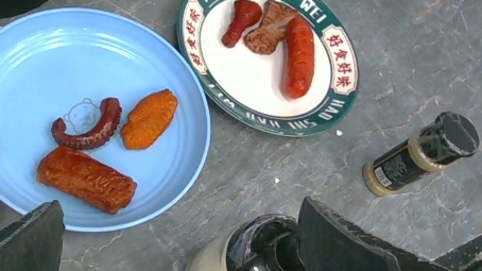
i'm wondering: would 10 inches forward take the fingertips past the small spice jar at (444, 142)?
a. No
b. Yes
b

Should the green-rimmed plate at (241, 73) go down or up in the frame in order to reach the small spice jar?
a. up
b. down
b

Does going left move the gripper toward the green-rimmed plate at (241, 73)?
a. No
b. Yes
a

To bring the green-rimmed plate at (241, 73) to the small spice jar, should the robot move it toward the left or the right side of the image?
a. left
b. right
b

